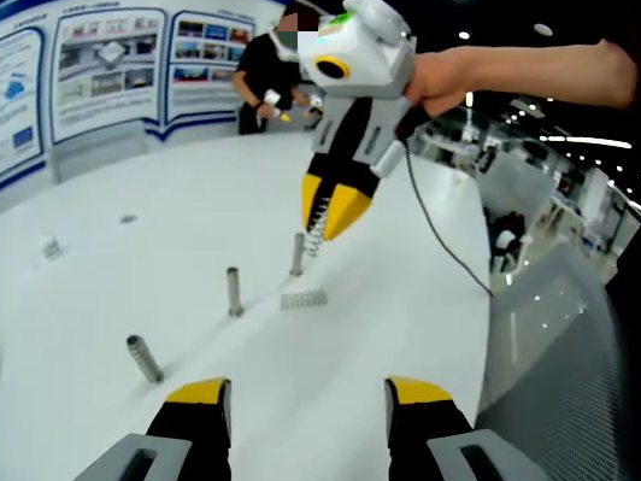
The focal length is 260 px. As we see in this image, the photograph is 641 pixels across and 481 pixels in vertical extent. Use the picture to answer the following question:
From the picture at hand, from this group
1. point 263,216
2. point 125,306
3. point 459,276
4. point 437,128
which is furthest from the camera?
point 437,128

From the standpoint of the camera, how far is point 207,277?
0.966ft

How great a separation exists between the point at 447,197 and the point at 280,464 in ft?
2.93

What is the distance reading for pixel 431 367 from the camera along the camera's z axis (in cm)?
22.8

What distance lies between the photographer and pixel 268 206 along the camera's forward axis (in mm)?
496

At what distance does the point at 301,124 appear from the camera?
5.892ft

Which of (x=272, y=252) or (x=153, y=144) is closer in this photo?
(x=272, y=252)

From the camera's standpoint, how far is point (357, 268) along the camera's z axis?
361mm

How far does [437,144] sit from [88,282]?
5.87 meters

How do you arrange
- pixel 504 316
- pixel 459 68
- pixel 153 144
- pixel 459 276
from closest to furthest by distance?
pixel 459 68, pixel 504 316, pixel 459 276, pixel 153 144

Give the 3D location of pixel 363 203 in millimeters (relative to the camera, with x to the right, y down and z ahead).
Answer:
(34, -30, 199)

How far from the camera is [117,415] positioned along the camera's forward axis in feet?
0.40

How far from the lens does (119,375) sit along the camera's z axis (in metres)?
0.15

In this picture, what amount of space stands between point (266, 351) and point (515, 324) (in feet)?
1.09

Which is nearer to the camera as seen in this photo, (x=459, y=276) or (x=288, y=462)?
(x=288, y=462)

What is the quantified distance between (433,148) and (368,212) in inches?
211.15

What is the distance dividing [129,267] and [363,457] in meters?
0.35

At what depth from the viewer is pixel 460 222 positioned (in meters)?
0.62

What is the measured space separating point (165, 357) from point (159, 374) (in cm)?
2.4

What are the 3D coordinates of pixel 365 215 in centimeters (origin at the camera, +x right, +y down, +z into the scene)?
(9.5, -5.4, 52.9)

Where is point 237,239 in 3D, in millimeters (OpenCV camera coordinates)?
(-126, -3, 378)

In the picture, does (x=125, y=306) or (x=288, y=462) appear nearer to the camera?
(x=288, y=462)

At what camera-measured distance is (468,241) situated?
520 mm
